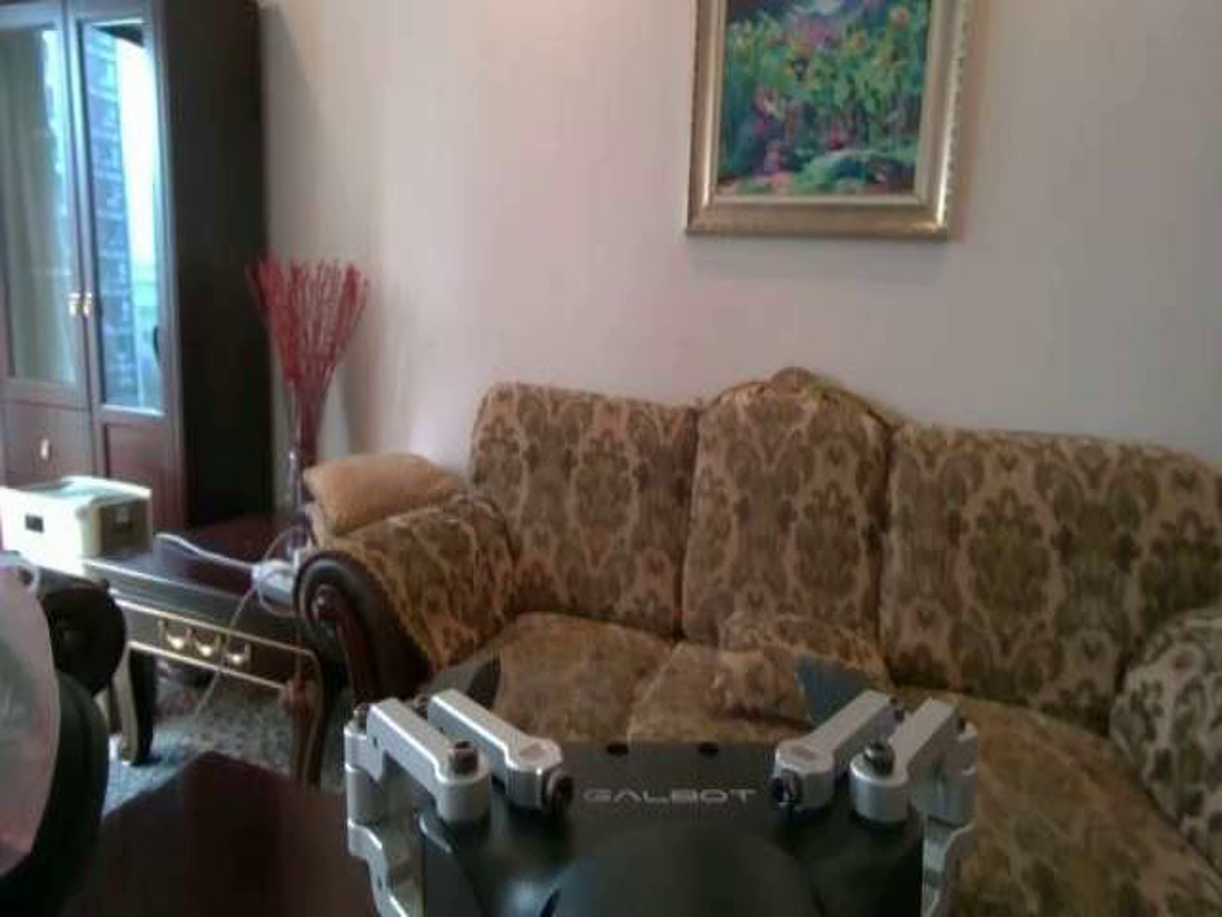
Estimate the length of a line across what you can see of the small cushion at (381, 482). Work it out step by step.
True size ≈ 38.8 cm
Edge pixels: (317, 504), (434, 464)
Size in the image = √((434 - 317)² + (504 - 464)²) = 124 px
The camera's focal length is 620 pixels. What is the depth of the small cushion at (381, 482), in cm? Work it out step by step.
Depth = focal length · true size / size in the image = 620 · 38.8 / 124 = 194.0 cm
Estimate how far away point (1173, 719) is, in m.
1.313
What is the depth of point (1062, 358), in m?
1.803
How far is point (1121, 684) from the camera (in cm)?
149.2
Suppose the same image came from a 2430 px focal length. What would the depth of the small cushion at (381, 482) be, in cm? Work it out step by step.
Depth = focal length · true size / size in the image = 2430 · 38.8 / 124 = 760.4 cm
